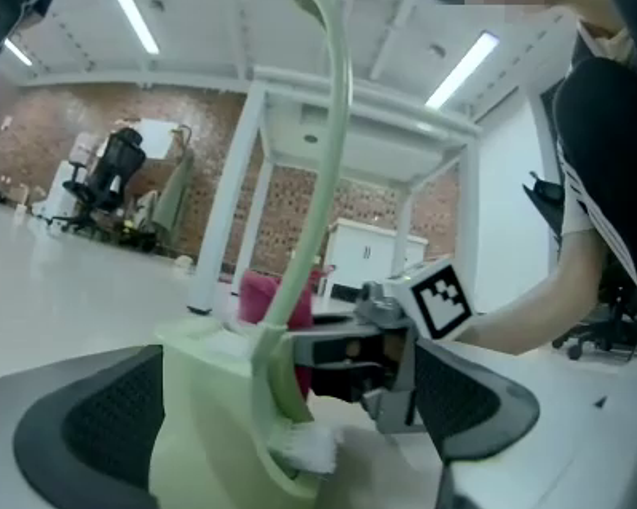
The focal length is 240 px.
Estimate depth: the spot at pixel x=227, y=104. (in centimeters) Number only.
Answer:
281.3
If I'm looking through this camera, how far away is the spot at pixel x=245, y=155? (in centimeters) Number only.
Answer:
62.7
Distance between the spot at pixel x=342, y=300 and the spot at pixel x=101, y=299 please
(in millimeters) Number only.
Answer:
2139
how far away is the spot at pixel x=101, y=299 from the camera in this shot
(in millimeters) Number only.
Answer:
430
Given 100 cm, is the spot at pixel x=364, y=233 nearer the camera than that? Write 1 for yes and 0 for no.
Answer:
0
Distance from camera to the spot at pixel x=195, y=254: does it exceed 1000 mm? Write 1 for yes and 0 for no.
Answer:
1
